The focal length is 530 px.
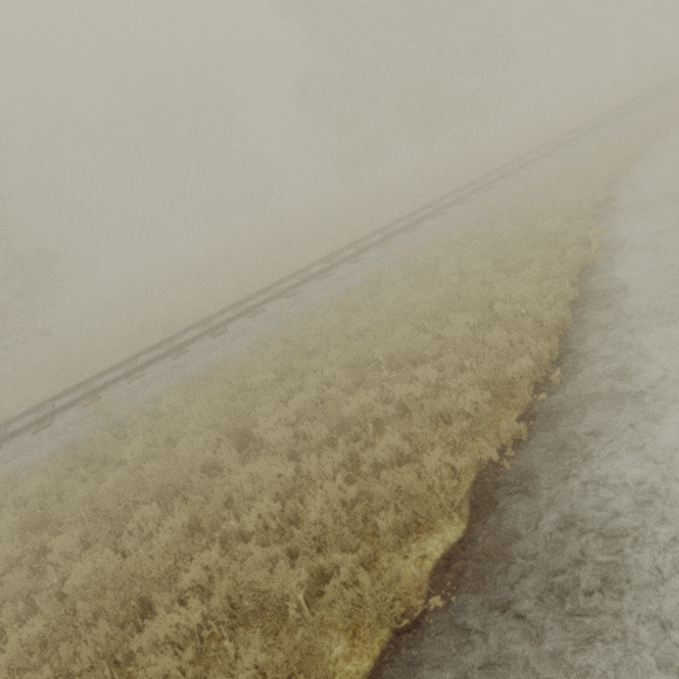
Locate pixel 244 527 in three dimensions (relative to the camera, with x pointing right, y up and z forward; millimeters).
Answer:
(-1238, -2386, 7151)

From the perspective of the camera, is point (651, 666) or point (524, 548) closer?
point (651, 666)

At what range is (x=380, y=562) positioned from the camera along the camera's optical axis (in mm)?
6109

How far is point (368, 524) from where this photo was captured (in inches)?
264

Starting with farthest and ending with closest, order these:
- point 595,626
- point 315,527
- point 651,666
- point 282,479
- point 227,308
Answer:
point 227,308
point 282,479
point 315,527
point 595,626
point 651,666

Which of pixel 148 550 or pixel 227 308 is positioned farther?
pixel 227 308

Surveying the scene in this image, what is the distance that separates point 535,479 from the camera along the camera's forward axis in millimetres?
6376

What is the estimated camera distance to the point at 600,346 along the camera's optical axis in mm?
8331

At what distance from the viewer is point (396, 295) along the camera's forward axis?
1326 centimetres

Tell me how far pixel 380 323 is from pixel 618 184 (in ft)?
31.7

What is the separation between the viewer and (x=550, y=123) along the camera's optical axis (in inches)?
1194

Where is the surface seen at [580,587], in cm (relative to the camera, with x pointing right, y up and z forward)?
(217, -219, 508)

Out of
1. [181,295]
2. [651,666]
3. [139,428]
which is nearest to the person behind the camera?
[651,666]

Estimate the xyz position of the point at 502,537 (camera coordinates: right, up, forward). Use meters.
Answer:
(1.70, -2.03, 5.83)

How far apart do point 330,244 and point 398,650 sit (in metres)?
18.8

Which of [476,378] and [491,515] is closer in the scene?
[491,515]

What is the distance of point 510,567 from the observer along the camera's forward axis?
5505 mm

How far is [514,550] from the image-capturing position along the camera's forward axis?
5.65 m

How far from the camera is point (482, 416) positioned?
7.45 metres

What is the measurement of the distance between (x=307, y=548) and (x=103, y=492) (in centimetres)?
437

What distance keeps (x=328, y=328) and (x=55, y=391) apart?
10.5m
